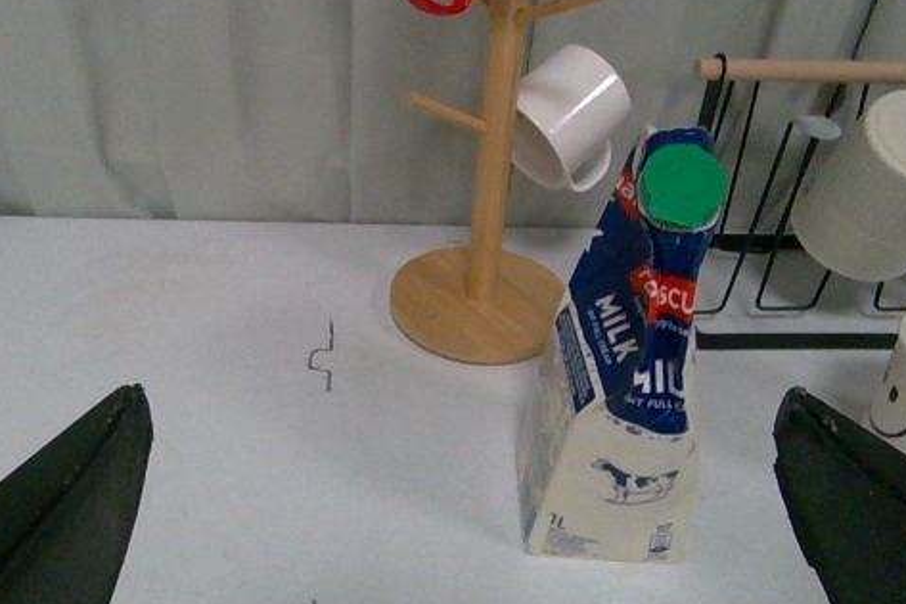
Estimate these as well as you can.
- fingertips to the cup at pixel (x=573, y=104) along approach axis: 36.4 cm
- end effector tip to the green cap at pixel (x=682, y=181) distance: 20.7 cm
- the cup at pixel (x=573, y=104) horizontal side vs hand: right
- the wooden stand at pixel (x=475, y=302) offset from gripper (L/R): right: 5.8 cm
